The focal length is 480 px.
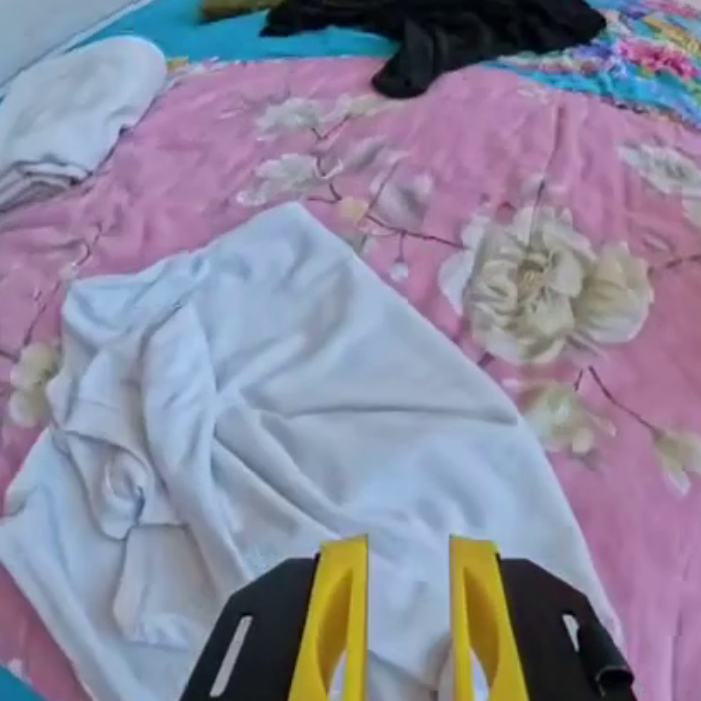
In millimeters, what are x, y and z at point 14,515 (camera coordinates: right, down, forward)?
(-264, 100, 314)

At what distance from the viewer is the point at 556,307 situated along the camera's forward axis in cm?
38.2

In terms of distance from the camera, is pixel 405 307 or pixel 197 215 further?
pixel 197 215

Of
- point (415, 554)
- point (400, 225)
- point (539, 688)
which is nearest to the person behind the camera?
point (539, 688)

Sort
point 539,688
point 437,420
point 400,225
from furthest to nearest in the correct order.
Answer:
1. point 400,225
2. point 437,420
3. point 539,688

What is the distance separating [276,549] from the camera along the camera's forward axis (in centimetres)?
26.8

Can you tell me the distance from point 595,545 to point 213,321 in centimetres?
32.9

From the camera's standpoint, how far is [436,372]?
1.118ft

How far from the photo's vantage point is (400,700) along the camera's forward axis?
0.663ft

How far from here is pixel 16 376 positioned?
1.339 feet

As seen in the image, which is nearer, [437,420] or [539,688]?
[539,688]

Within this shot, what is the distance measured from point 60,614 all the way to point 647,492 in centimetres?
40.5

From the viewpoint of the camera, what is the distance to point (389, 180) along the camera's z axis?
51.0 cm

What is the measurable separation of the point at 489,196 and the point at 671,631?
0.417 metres

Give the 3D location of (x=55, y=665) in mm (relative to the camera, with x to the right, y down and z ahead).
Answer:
(-212, 188, 247)

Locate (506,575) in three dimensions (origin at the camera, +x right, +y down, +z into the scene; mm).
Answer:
(33, 46, 90)

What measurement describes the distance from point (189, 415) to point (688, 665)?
14.78 inches

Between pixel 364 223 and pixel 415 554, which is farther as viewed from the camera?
pixel 364 223

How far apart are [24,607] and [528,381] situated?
403 millimetres

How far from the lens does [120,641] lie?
0.247 m

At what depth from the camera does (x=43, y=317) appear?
1.466 feet

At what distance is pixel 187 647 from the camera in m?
0.239

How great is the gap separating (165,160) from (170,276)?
0.249 m
